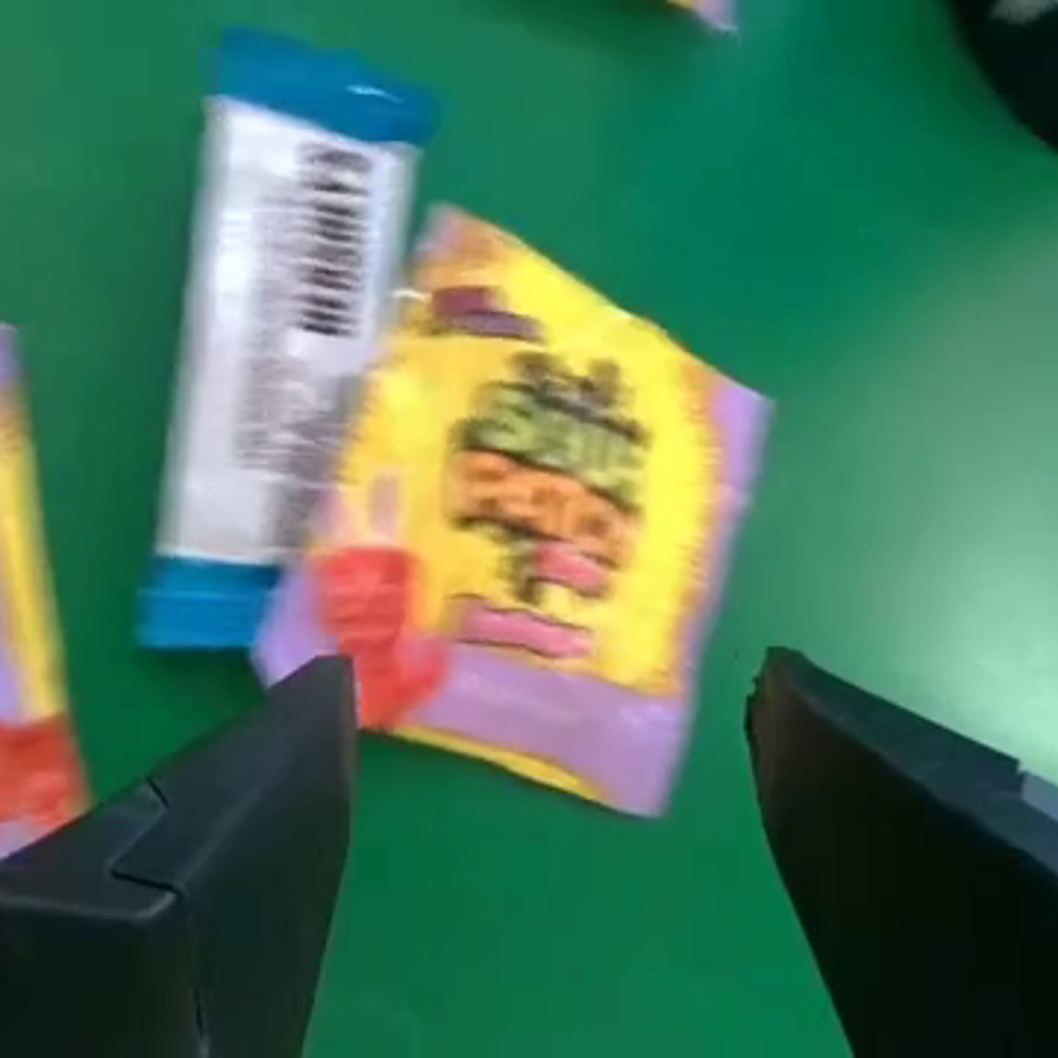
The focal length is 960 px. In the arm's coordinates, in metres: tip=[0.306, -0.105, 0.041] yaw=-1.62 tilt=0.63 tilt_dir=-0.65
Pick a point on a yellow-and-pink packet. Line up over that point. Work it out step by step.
Yellow-and-pink packet: pixel (533, 551)
Spot straight below the gripper: (448, 687)
Gap right in the picture ≈ 0.014 m
Gap up in the picture ≈ 0.021 m
Picture right, in the arm's axes = (cos(yaw), sin(yaw)) = (cos(-1.62), sin(-1.62)) = (-0.049, -0.999)
Picture up, in the arm's axes = (-sin(yaw), cos(yaw)) = (0.999, -0.049)
Move = gap right × picture right + gap up × picture up = 0.014 × (-0.049, -0.999) + 0.021 × (0.999, -0.049) = (0.020, -0.015) m
New position = tip + move = (0.306, -0.105) + (0.020, -0.015) = (0.326, -0.120) m
Distance to move = √(0.020² + (-0.015)²) = 0.025 m
Lined up to begin with (within 0.02 m)? 0.025 ≥ 0.02, so no
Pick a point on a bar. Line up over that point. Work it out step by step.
Bar: pixel (283, 333)
Spot straight below the gripper: (448, 687)
Gap right in the picture ≈ -0.027 m
Gap up in the picture ≈ 0.051 m
Picture right, in the arm's axes = (cos(yaw), sin(yaw)) = (cos(-1.62), sin(-1.62)) = (-0.049, -0.999)
Picture up, in the arm's axes = (-sin(yaw), cos(yaw)) = (0.999, -0.049)
Move = gap right × picture right + gap up × picture up = -0.027 × (-0.049, -0.999) + 0.051 × (0.999, -0.049) = (0.052, 0.024) m
New position = tip + move = (0.306, -0.105) + (0.052, 0.024) = (0.358, -0.081) m
Distance to move = √(0.052² + 0.024²) = 0.057 m
Lined up to begin with (within 0.02 m)? 0.057 ≥ 0.02, so no
